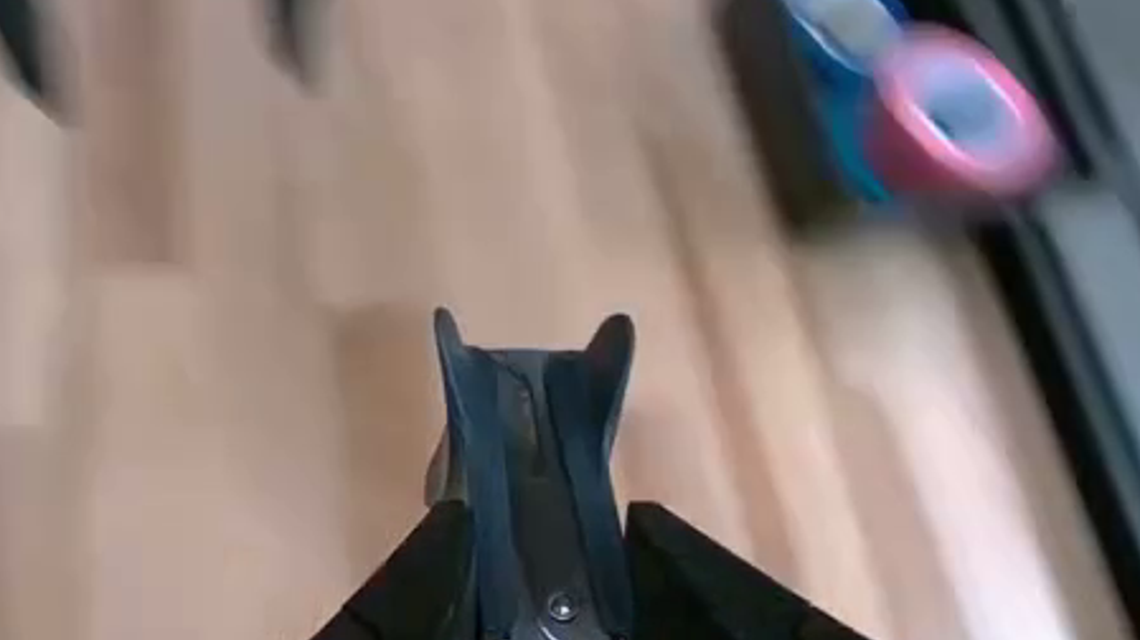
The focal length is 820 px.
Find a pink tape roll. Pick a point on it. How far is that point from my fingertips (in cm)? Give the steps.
Where the fingertips would meet: at (561, 533), depth ≈ 10.9 cm
Pink tape roll: at (955, 125), depth ≈ 30.6 cm
Forward = object depth - fingertip depth = 30.6 - 10.9 = 19.7 cm
Right of the fingertips ≈ 16.8 cm
Down from the fingertips ≈ -11.9 cm
Straight-line distance = √(forward² + right² + down²) = √(19.7² + 16.8² + (-11.9)²) = 28.5 cm
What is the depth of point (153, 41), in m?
0.306
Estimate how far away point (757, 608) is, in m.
0.075
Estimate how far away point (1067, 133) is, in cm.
30.5
